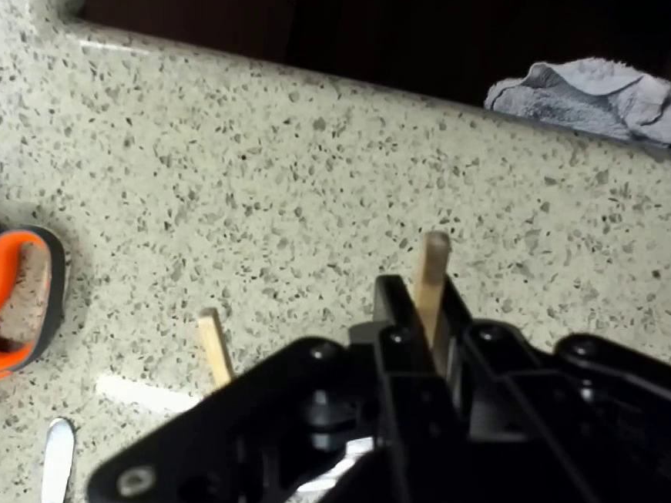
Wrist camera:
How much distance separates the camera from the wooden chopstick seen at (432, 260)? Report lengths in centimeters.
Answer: Its depth is about 15.2 cm.
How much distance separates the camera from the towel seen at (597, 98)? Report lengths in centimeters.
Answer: Its depth is about 33.8 cm.
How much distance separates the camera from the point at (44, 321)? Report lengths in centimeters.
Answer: Its depth is about 25.4 cm.
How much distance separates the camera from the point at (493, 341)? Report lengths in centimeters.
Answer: Its depth is about 12.9 cm.
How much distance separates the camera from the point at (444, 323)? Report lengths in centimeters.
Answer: Its depth is about 15.0 cm.
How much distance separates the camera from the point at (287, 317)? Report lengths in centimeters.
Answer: Its depth is about 26.2 cm.
